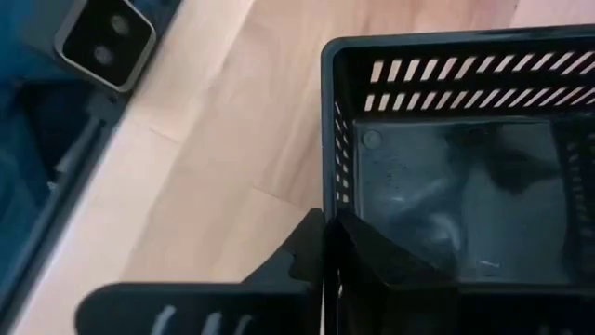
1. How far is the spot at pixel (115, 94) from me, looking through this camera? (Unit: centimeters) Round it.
approx. 17cm
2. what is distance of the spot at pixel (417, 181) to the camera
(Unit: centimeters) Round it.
approx. 14cm
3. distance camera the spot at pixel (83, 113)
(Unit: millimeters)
approx. 182mm
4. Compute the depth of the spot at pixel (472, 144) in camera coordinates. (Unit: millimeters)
approx. 142mm
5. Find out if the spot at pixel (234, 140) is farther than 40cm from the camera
no
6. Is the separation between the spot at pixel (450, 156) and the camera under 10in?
yes
